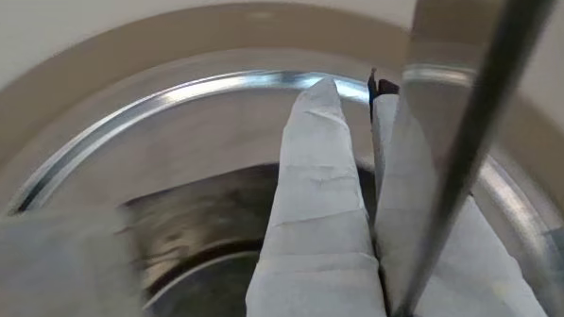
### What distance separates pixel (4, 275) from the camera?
20.7 cm

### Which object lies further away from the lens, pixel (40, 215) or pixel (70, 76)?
pixel (70, 76)

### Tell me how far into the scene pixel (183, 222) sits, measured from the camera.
24.5 cm

